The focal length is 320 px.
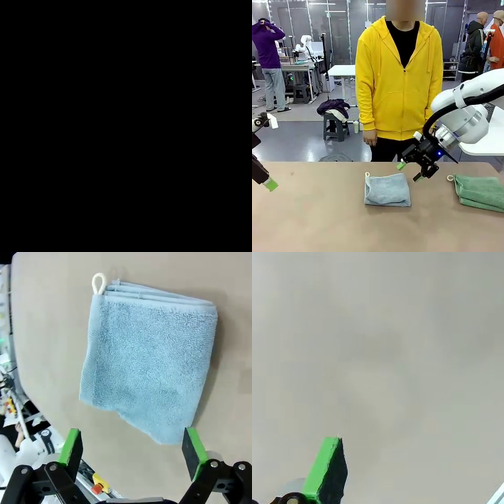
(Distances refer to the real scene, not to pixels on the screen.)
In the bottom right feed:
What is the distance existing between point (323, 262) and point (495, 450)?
304mm

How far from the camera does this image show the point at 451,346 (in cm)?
36.3

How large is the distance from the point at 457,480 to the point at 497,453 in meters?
0.058

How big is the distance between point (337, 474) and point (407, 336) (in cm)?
25.2

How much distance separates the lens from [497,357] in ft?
1.181

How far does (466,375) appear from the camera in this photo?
362mm

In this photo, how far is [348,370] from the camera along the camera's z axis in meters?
0.369

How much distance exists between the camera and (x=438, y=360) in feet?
1.193

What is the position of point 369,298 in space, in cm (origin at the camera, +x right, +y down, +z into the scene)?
(-1.1, -9.0, 36.6)

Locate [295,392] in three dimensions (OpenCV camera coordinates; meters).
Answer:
(-0.097, 0.018, 0.373)

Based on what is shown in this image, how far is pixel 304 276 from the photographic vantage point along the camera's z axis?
0.369 meters

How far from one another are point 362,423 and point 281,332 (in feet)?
0.464

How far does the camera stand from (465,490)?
0.366 metres

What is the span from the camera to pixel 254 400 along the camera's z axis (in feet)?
1.233

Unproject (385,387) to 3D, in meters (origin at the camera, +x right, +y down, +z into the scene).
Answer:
(0.008, 0.011, 0.367)

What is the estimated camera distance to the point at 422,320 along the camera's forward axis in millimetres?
363

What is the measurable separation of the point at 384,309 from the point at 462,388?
127mm

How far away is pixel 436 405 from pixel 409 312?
11.1 cm
